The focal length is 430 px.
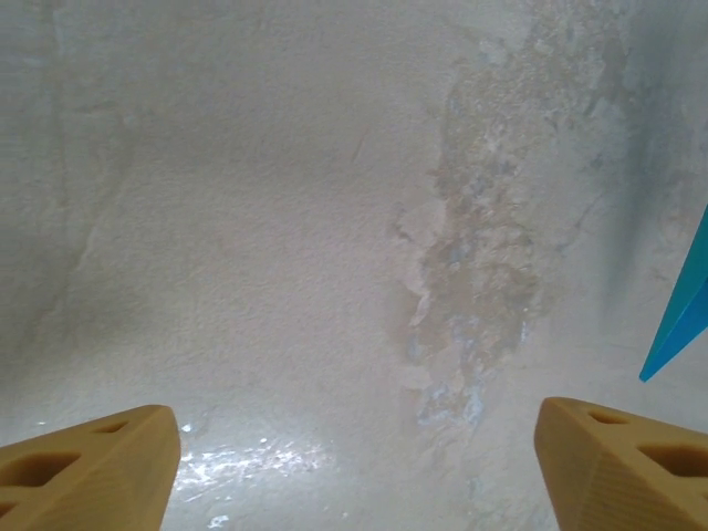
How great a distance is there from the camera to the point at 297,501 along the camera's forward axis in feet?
0.500

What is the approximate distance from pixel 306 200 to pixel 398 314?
0.189 ft

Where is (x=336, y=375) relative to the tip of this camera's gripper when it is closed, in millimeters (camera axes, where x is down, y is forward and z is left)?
(6, 60, 5)

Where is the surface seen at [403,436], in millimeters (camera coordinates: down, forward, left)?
(71, 176, -22)

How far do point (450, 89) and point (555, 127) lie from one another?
68mm

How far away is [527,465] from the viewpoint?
22.9 cm

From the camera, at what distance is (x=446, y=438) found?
190mm

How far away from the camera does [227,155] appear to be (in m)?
0.121

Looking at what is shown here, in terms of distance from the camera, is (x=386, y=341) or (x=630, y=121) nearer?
(x=386, y=341)

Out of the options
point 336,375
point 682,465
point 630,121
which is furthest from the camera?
point 630,121

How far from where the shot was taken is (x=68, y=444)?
74 millimetres

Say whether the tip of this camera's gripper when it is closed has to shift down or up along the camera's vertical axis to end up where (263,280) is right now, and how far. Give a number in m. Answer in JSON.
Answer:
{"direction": "up", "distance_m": 0.029}

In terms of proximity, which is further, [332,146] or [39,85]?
[332,146]

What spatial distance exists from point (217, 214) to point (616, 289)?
0.236 m

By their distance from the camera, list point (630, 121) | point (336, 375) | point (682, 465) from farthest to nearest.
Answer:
point (630, 121)
point (336, 375)
point (682, 465)

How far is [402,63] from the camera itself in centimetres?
14.8

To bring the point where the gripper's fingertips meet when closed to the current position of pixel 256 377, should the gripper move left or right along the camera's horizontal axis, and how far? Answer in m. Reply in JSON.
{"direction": "left", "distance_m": 0.030}

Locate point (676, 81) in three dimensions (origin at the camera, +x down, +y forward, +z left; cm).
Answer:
(-10.7, 25.2, -19.3)

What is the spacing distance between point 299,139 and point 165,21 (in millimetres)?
46

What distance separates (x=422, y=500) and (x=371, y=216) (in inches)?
5.07

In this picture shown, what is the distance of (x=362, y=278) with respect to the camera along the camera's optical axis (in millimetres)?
152

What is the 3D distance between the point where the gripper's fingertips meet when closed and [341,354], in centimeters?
5.9

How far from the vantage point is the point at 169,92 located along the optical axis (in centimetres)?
11.1

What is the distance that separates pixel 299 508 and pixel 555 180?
17.9 cm

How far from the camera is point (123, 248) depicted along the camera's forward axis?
0.111 metres

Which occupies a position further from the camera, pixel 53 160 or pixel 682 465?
pixel 53 160

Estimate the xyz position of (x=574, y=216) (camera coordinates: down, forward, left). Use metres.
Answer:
(-0.024, 0.217, -0.114)
